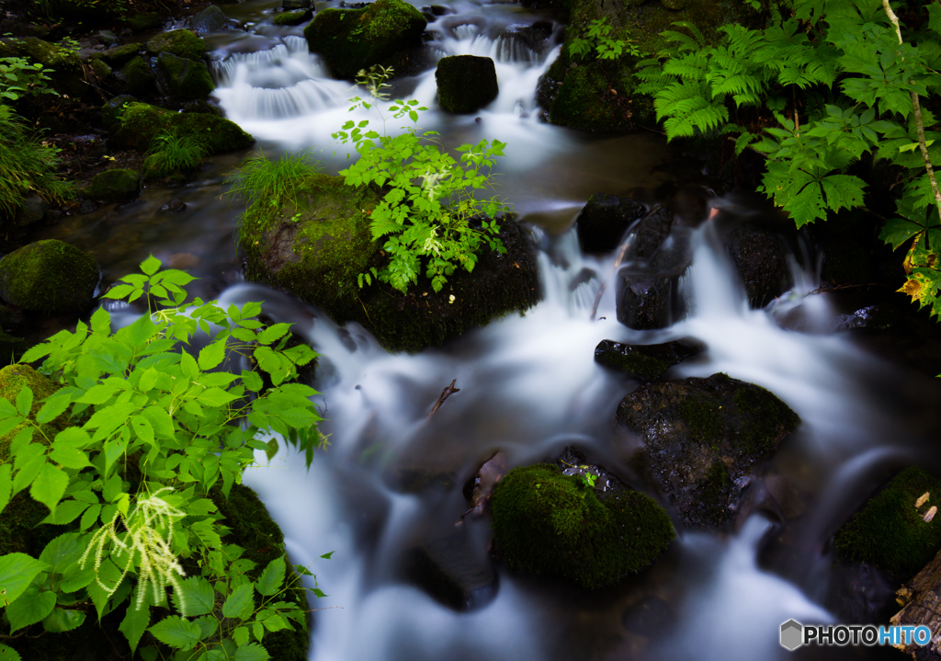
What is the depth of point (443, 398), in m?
4.221
